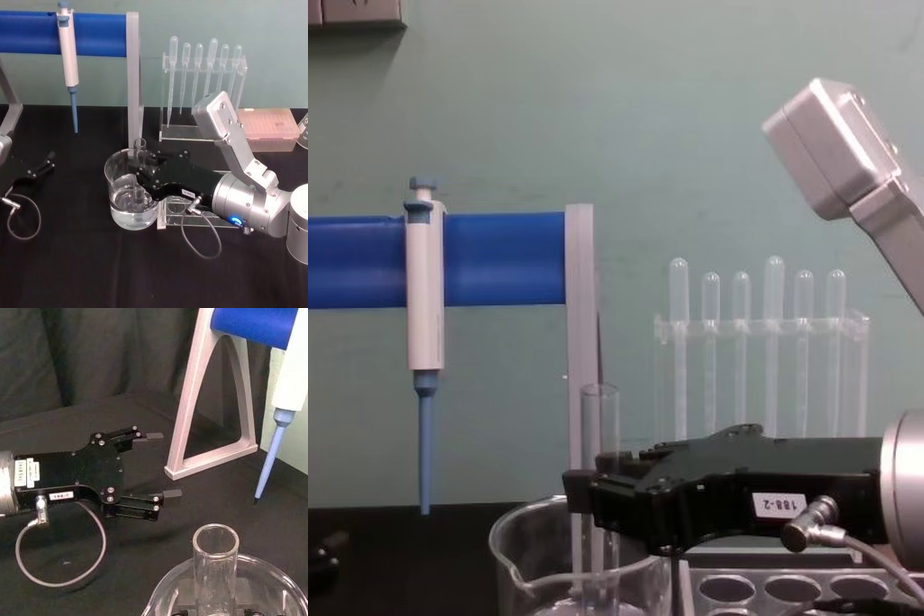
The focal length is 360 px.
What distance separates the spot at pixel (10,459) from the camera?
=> 32.9 cm.
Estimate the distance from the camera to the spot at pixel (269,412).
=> 89.7 cm.
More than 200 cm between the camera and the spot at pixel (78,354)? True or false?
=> False.
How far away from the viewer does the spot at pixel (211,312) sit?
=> 43.2 cm.
